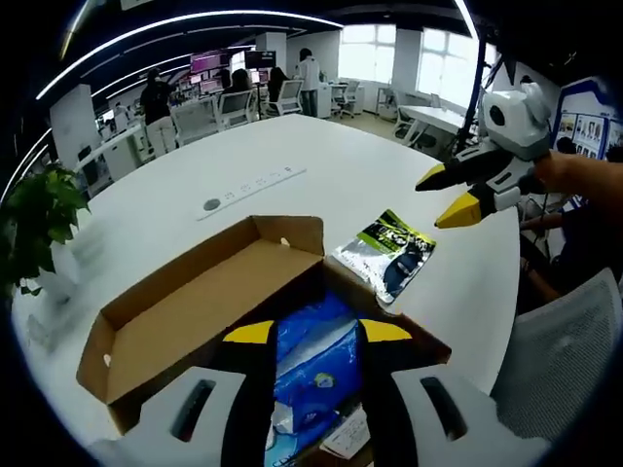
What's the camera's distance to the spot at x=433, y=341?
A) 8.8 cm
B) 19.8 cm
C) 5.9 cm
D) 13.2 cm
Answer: D
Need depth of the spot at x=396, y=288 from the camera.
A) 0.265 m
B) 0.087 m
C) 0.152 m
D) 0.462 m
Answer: A
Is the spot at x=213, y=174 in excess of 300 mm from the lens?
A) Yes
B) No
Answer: A
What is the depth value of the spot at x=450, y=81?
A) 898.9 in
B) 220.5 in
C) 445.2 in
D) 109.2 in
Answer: D
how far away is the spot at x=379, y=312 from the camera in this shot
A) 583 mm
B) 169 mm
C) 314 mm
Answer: B
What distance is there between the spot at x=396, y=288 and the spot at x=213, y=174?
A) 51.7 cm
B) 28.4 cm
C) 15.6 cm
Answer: A
